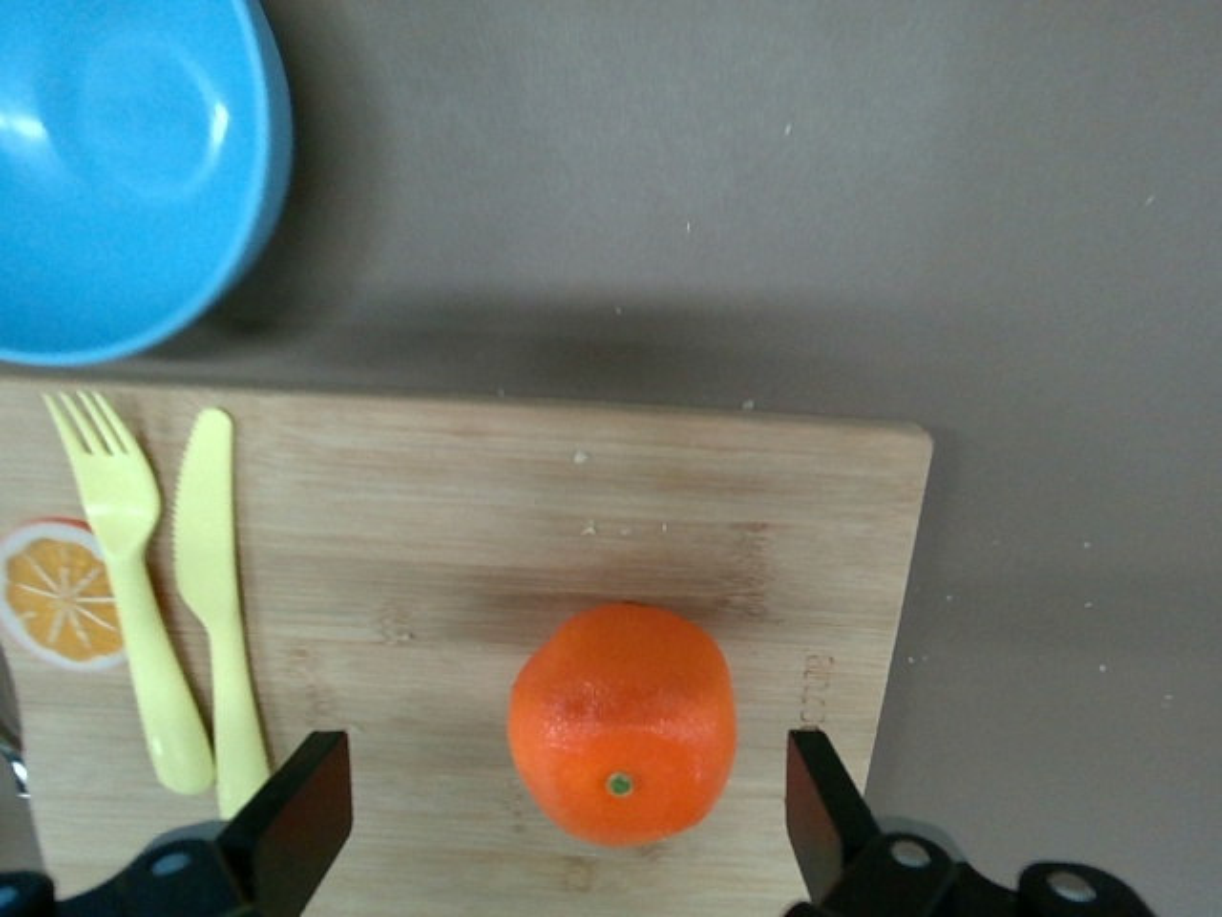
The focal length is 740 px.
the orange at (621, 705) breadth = 69 millimeters
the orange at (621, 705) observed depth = 214 millimeters
